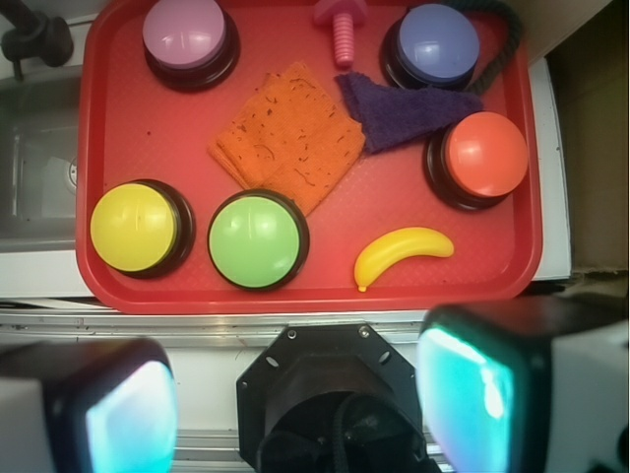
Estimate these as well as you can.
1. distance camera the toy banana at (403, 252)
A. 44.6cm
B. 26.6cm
B
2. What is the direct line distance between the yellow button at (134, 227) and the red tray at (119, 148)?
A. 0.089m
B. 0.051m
A
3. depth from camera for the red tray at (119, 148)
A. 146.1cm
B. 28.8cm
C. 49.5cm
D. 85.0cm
B
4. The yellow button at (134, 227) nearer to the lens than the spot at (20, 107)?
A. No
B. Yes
B
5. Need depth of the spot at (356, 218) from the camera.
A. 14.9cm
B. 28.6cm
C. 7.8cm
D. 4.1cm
B
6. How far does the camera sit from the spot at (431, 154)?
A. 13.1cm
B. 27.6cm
B
